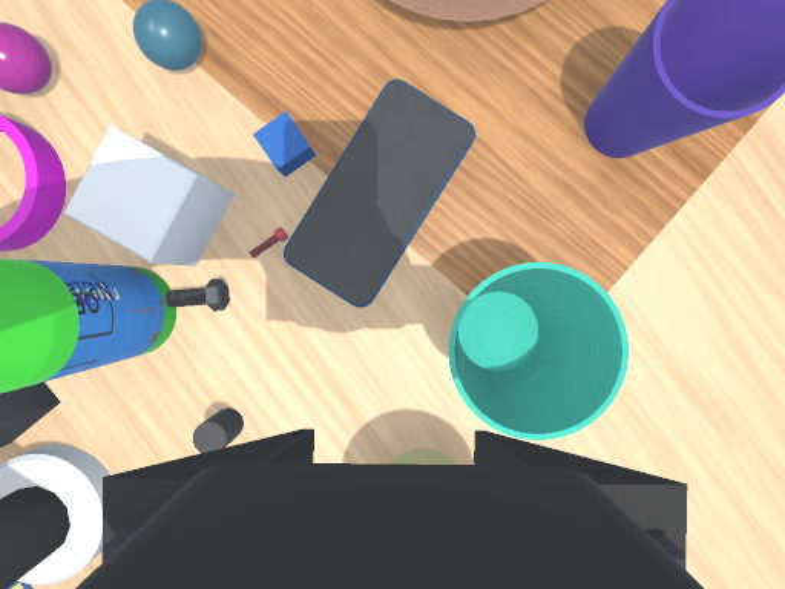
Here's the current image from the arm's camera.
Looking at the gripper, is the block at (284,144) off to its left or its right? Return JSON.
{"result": "left"}

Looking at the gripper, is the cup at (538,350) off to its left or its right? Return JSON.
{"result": "right"}

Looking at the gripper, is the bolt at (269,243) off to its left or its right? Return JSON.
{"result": "left"}

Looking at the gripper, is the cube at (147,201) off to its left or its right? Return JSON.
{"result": "left"}

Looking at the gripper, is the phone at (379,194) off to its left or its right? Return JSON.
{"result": "left"}

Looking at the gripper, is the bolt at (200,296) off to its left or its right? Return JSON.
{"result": "left"}

